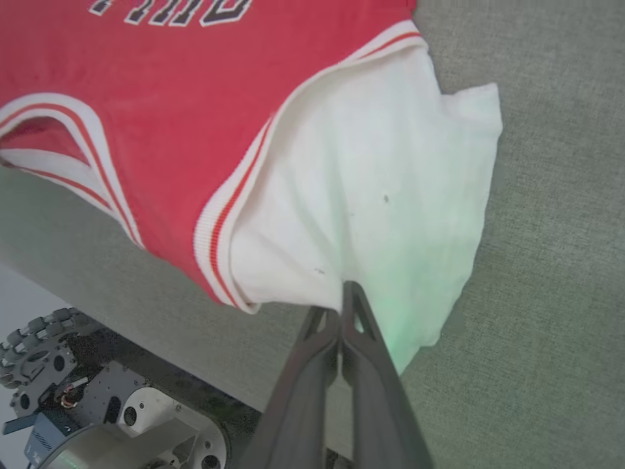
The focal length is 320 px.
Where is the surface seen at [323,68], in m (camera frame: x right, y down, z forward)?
(0.005, -0.076, 0.147)

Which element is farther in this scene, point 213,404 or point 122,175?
point 213,404

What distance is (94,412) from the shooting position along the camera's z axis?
1.408 ft

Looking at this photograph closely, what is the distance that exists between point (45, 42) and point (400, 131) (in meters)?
0.241

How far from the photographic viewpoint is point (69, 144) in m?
0.188

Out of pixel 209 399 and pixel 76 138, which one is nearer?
pixel 76 138

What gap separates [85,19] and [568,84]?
11.14 inches

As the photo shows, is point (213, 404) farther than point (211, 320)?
Yes

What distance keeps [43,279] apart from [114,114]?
0.171 meters

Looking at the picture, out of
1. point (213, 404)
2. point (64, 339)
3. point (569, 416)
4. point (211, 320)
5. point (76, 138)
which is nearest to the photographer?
point (569, 416)

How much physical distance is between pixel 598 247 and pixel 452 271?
0.064 m

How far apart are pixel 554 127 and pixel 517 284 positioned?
2.92 inches

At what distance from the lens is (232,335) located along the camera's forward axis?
201mm

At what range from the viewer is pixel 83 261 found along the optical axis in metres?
0.243

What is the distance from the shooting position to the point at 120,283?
0.764 feet

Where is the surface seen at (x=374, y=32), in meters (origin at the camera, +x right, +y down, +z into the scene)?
(0.029, -0.095, 0.148)

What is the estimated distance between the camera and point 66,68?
199 millimetres

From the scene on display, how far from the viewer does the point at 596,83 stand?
0.433 ft

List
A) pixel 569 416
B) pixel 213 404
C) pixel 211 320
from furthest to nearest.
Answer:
pixel 213 404 > pixel 211 320 > pixel 569 416

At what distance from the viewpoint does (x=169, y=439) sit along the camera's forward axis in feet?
1.133

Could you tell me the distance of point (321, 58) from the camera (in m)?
0.151

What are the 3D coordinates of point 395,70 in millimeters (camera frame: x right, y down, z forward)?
(38, -74, 143)

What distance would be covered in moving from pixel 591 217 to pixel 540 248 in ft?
0.083
